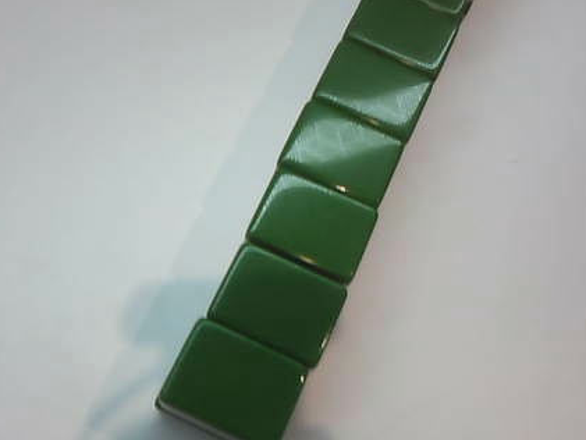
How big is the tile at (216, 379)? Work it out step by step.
True size: about 4.3 cm
Edge pixels: (177, 361), (289, 413)
Size in the image = sqrt((289 - 177)^2 + (413 - 361)^2) = 123 px
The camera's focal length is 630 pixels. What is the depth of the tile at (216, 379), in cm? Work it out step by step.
Distance = focal length * true size / size in the image = 630 * 4.3 / 123 = 22.0 cm
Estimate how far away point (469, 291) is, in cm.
28.8
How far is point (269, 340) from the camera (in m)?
0.224
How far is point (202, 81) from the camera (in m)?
0.308
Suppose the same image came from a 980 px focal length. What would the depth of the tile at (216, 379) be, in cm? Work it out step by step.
Distance = focal length * true size / size in the image = 980 * 4.3 / 123 = 34.3 cm
